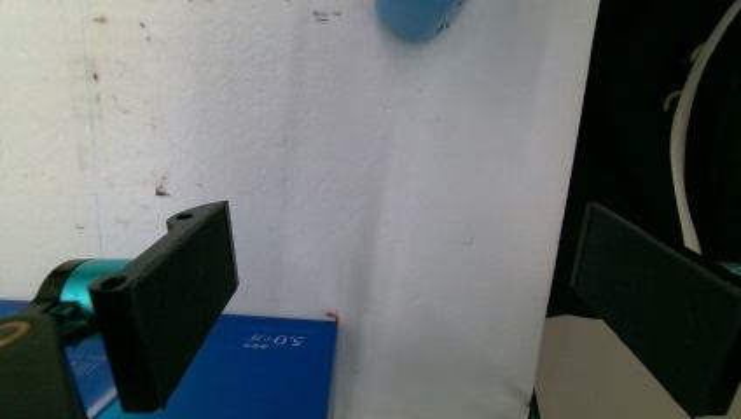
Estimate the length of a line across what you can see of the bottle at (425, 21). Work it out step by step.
Actual span ≈ 4.0 cm
Edge pixels: (381, 21), (451, 21)
Span in pixels = 451 - 381 = 70 px
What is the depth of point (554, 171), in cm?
24.0
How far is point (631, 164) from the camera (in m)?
0.327
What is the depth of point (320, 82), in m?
0.225
